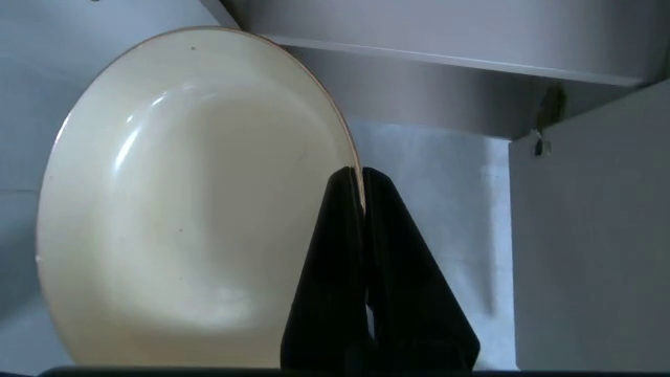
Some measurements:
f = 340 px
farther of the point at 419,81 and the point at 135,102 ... point at 419,81
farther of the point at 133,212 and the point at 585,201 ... point at 585,201
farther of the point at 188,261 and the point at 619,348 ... point at 619,348
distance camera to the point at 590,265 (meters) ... 0.37
